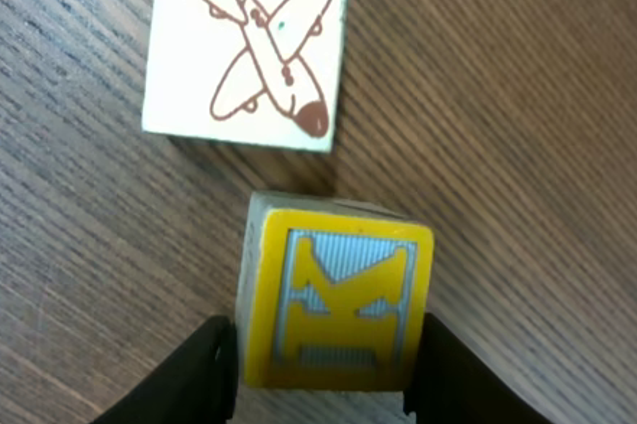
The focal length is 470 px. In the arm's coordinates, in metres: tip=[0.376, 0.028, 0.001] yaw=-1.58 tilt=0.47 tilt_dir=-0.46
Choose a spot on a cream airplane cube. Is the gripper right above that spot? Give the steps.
Cream airplane cube: at (243, 74)
Where the gripper would land: (321, 340)
Offset right in the picture ≈ -0.016 m
Offset up in the picture ≈ 0.050 m
Picture right, in the arm's axes = (cos(yaw), sin(yaw)) = (cos(-1.58), sin(-1.58)) = (-0.009, -1.000)
Picture up, in the arm's axes = (-sin(yaw), cos(yaw)) = (1.000, -0.009)
Move = offset right × picture right + offset up × picture up = -0.016 × (-0.009, -1.000) + 0.050 × (1.000, -0.009) = (0.050, 0.016) m
Goal = tip + move = (0.376, 0.028) + (0.050, 0.016) = (0.426, 0.044) m
Distance to move = √(0.050² + 0.016²) = 0.052 m
Lined up (within 0.02 m)? 0.052 ≥ 0.02, so no
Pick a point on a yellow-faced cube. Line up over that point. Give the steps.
Yellow-faced cube: at (335, 258)
Where the gripper would land: (321, 340)
Offset right in the picture ≈ -0.001 m
Offset up in the picture ≈ 0.020 m
Picture right, in the arm's axes = (cos(yaw), sin(yaw)) = (cos(-1.58), sin(-1.58)) = (-0.009, -1.000)
Picture up, in the arm's axes = (-sin(yaw), cos(yaw)) = (1.000, -0.009)
Move = offset right × picture right + offset up × picture up = -0.001 × (-0.009, -1.000) + 0.020 × (1.000, -0.009) = (0.020, 0.001) m
Goal = tip + move = (0.376, 0.028) + (0.020, 0.001) = (0.396, 0.029) m
Distance to move = √(0.020² + 0.001²) = 0.02002 m
Lined up already (within 0.02 m)? 0.02002 ≥ 0.02, so no
